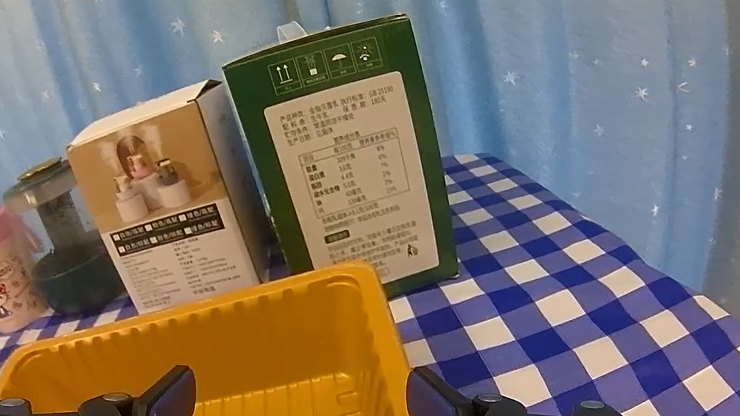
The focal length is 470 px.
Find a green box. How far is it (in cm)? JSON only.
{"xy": [335, 108], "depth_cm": 28.8}
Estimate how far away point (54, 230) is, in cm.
47.1
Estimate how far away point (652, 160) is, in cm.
55.0
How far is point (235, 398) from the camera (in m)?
0.301
